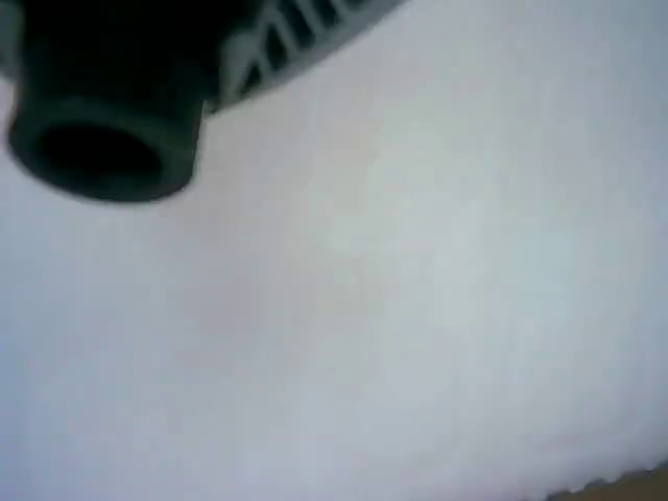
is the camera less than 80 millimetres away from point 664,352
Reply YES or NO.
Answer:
NO
